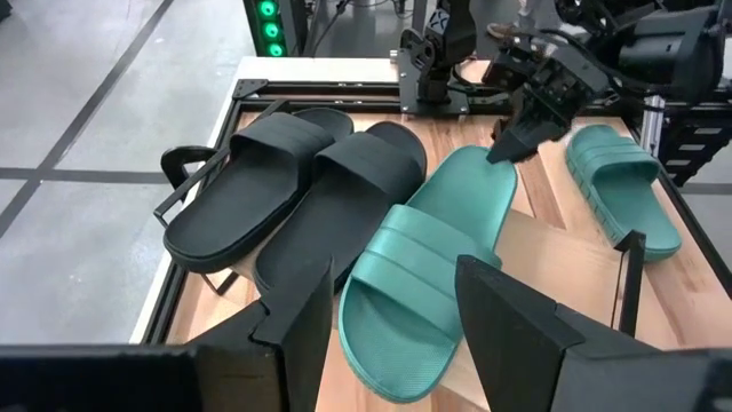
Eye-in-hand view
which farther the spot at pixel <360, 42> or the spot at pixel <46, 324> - the spot at pixel <360, 42>
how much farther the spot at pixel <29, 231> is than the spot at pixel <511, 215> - 3.9 ft
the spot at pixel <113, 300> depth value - 4.6 ft
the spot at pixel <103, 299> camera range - 4.6 ft
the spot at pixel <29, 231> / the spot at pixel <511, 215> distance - 6.6 ft
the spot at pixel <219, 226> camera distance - 1.1 ft
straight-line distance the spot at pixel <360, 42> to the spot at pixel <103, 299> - 6.1 ft
